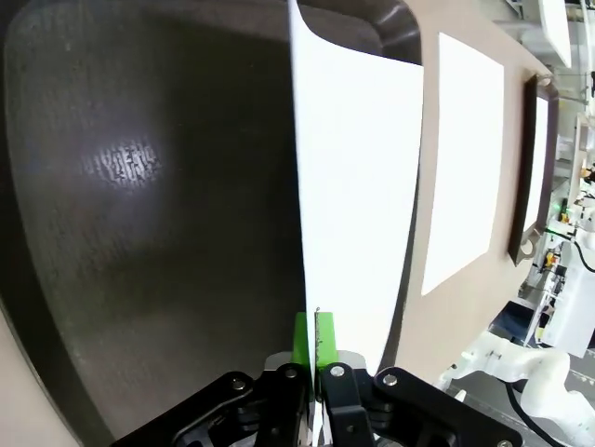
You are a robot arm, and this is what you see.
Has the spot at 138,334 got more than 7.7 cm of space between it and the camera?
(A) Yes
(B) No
(A)
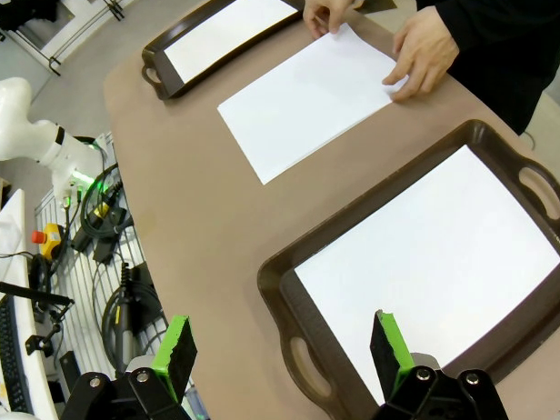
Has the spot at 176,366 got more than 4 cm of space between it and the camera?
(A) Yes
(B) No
(A)
